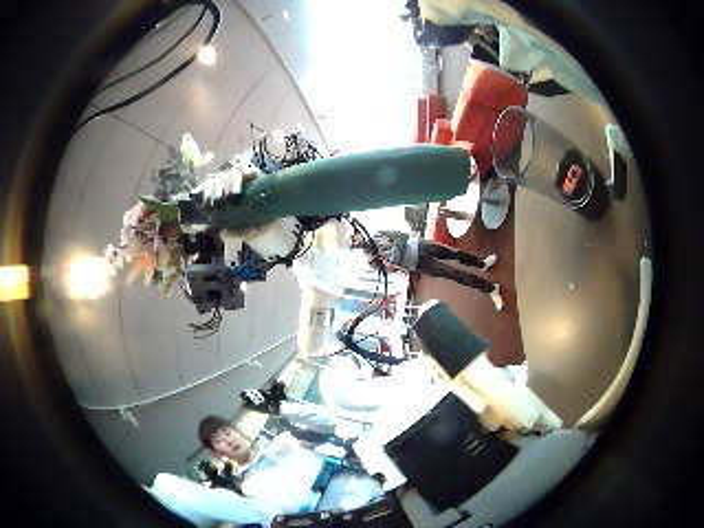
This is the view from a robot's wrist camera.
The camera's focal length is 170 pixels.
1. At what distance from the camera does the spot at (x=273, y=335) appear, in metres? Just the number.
2.572
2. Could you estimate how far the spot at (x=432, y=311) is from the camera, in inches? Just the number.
7.4
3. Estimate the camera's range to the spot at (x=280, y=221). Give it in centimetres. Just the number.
15.1
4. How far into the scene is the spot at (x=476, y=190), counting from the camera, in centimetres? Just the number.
108.4
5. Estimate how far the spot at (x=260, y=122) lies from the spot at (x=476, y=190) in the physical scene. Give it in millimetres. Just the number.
2599
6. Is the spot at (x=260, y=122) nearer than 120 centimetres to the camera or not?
No
